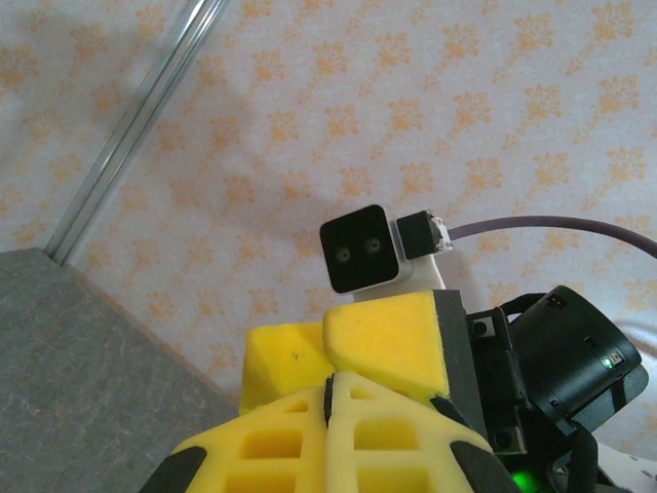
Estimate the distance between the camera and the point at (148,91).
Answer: Approx. 64.9 centimetres.
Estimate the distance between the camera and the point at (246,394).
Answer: Approx. 14.6 centimetres.
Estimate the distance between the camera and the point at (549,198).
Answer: Approx. 58.8 centimetres.
